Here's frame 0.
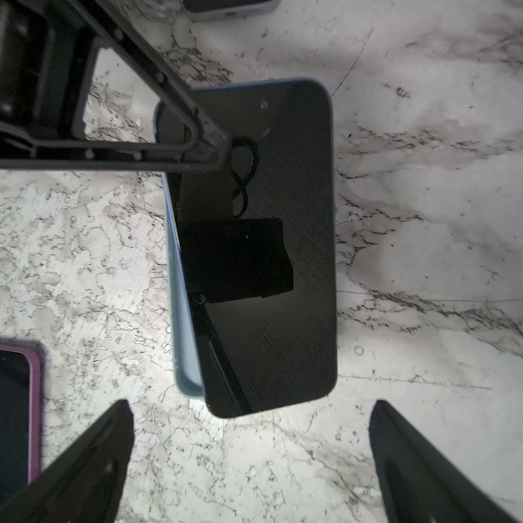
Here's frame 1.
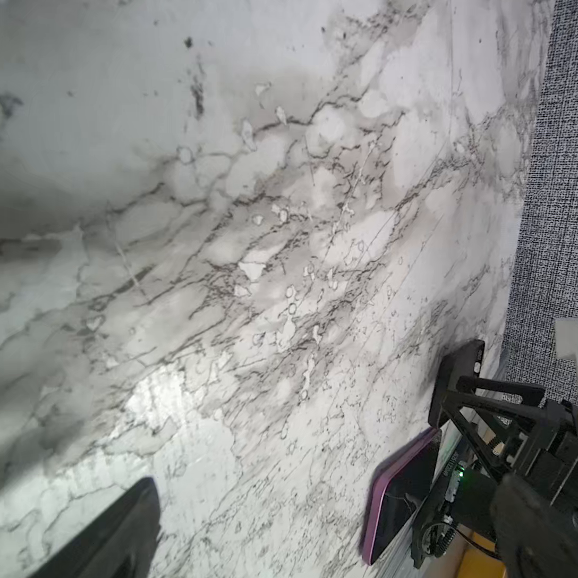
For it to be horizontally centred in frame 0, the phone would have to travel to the right.
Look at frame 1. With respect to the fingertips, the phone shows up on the right side of the frame.
